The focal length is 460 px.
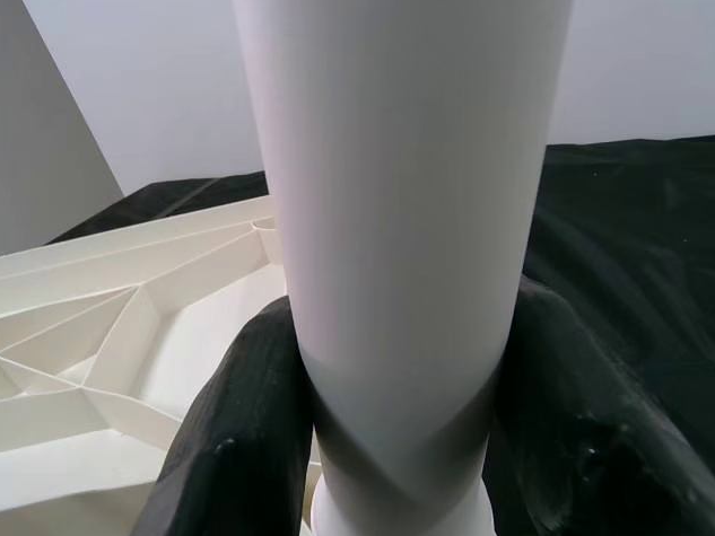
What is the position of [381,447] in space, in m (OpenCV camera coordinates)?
(0.004, 0.027, 0.069)

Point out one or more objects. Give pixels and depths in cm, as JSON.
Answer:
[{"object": "leg", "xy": [401, 167], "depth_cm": 5.1}]

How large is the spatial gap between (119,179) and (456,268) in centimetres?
95.7

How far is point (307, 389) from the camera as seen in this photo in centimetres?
7.2

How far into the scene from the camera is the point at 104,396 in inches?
10.71

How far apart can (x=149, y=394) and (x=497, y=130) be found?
30.6cm

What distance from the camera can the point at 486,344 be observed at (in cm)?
6.4

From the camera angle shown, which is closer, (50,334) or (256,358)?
(256,358)

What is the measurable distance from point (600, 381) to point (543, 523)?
0.075 feet

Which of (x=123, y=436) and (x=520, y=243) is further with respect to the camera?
(x=123, y=436)

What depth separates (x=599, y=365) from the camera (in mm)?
60

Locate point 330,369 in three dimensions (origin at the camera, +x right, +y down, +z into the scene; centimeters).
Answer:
(-0.4, 1.4, 6.5)

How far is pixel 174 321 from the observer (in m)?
0.365

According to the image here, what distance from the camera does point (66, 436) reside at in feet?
0.938

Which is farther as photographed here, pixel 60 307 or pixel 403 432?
pixel 60 307

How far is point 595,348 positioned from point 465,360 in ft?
0.059

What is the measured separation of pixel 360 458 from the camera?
7.2 cm

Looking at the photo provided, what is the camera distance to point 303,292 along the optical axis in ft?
0.205
